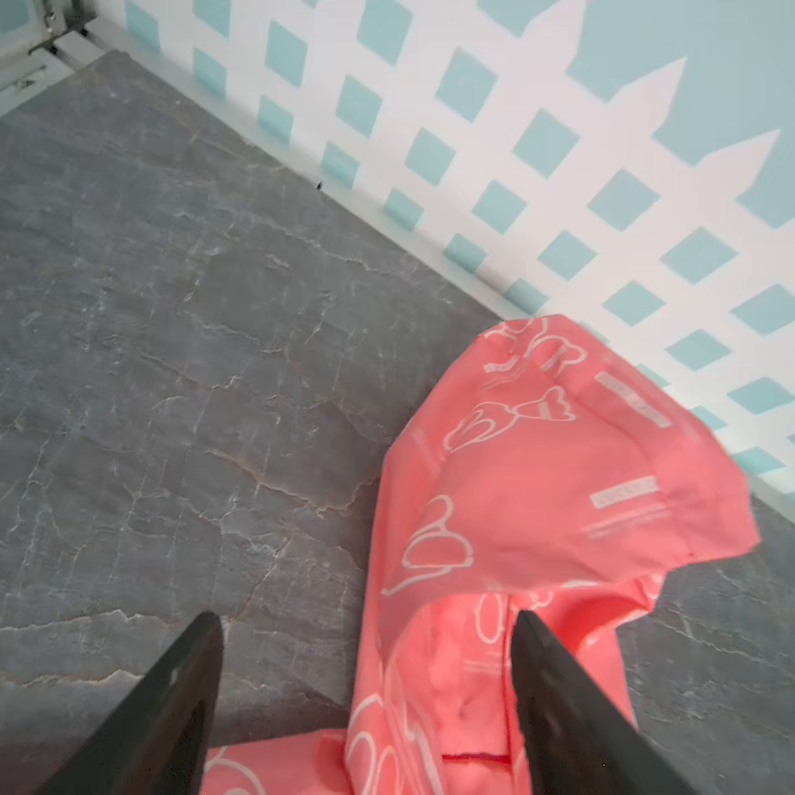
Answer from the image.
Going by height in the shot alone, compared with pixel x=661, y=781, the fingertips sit higher.
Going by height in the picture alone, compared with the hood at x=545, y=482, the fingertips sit lower.
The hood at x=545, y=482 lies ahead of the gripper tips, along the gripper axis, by 78 mm.
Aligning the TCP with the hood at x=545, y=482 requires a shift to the right.
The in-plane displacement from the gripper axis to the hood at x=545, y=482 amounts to 73 mm to the right and 22 mm down.
